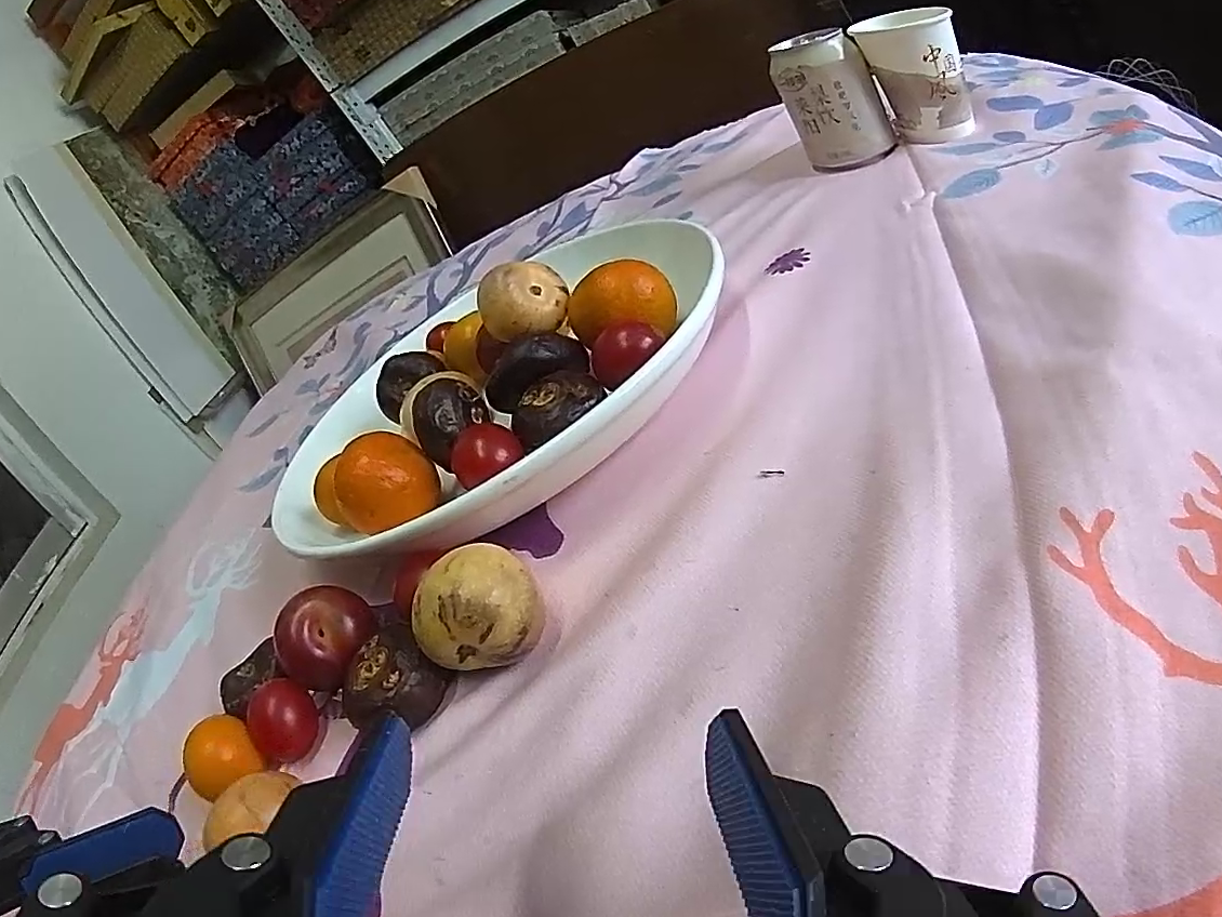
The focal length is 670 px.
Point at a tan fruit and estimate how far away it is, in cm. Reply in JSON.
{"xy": [476, 602], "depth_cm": 19.0}
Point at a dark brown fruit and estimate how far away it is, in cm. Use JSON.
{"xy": [554, 402], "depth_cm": 24.8}
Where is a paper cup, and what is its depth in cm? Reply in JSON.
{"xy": [908, 45], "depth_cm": 26.4}
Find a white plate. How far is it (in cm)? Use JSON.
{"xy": [674, 246], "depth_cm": 30.8}
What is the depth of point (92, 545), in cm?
118.0
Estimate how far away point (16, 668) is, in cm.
97.3
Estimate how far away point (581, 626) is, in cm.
20.5
